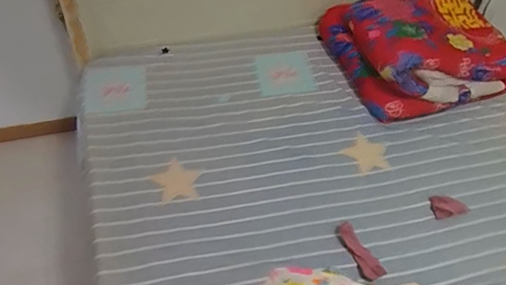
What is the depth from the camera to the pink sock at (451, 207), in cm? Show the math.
Edges: (430, 208), (469, 208)
Physical span across the view ≈ 10.9 cm
Span in pixels = 469 - 430 = 39 px
Focal length ≈ 440 px
Distance from the camera = focal length × physical span / span in pixels = 440 × 10.9 / 39 = 123.0 cm
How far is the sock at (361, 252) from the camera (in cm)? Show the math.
Edges: (338, 224), (377, 278)
Physical span across the view ≈ 17.5 cm
Span in pixels = √((377 - 338)² + (278 - 224)²) = 67 px
Distance from the camera = focal length × physical span / span in pixels = 440 × 17.5 / 67 = 114.9 cm
